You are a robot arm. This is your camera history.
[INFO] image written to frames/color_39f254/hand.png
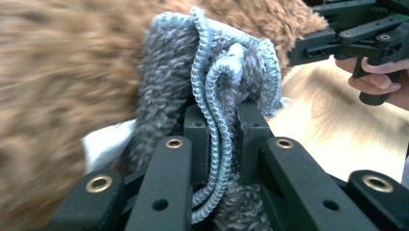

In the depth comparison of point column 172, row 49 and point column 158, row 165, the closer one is point column 158, row 165.
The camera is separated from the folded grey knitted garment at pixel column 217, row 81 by 0.09 meters.
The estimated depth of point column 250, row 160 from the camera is 0.08 meters.
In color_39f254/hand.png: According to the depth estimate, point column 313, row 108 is 0.24 meters from the camera.
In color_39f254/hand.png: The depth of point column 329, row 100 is 0.25 meters.
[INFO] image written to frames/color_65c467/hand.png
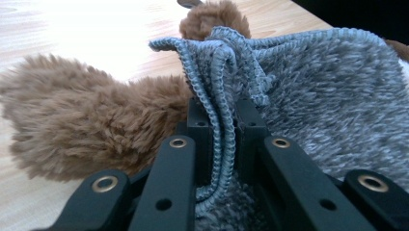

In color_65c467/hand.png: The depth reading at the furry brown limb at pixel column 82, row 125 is 0.12 meters.
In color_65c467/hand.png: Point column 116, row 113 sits 0.13 meters from the camera.
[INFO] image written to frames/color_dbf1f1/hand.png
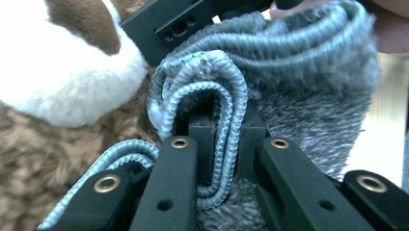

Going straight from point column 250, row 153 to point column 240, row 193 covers 0.02 meters.
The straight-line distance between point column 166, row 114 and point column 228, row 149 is 0.03 meters.
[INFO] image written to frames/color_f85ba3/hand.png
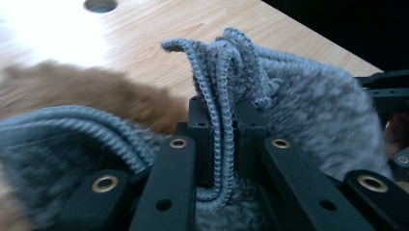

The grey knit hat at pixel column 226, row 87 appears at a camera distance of 0.09 meters.
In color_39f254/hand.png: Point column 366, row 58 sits 0.17 meters from the camera.
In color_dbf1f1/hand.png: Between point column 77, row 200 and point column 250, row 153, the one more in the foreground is point column 77, row 200.
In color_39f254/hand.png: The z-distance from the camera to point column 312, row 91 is 0.25 meters.
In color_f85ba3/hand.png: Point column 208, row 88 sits 0.09 meters from the camera.
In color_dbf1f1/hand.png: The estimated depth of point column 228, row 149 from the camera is 0.09 meters.
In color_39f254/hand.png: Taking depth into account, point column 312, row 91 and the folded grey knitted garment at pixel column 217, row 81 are 0.21 meters apart.
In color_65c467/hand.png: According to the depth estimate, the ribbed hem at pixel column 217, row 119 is 0.09 meters from the camera.
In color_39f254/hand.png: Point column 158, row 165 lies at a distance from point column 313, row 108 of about 0.22 meters.
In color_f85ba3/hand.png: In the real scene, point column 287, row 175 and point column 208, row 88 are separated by 0.05 meters, point to point.
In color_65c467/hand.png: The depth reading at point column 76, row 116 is 0.12 meters.
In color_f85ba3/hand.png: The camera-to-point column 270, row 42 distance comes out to 0.33 meters.
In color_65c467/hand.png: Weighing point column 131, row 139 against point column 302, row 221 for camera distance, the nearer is point column 302, row 221.
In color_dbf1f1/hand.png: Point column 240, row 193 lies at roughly 0.09 meters from the camera.
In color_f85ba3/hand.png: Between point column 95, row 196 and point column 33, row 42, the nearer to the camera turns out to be point column 95, row 196.
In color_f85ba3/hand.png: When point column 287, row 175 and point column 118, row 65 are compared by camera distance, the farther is point column 118, row 65.
